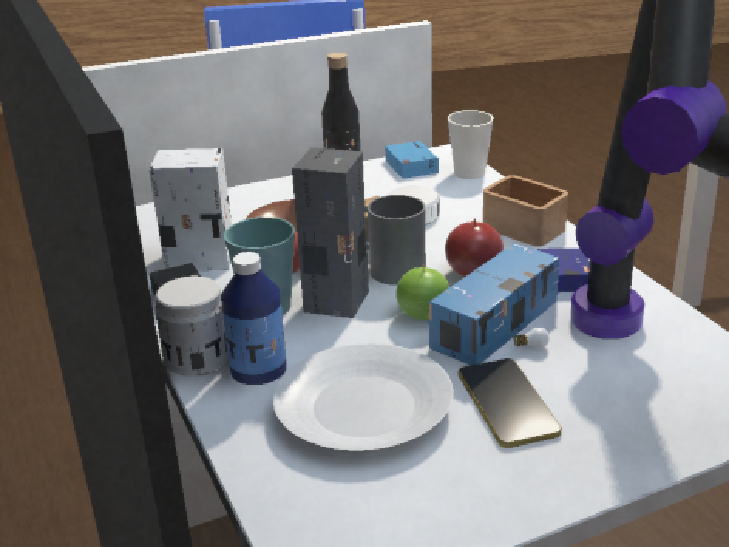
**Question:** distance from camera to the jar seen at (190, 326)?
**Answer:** 1.16 meters.

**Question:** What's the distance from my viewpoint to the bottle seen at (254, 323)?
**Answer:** 1.13 meters.

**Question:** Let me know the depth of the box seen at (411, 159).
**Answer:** 1.68 meters.

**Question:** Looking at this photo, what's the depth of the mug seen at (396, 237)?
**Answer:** 1.33 meters.

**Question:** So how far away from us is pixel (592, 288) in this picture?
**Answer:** 1.22 meters.

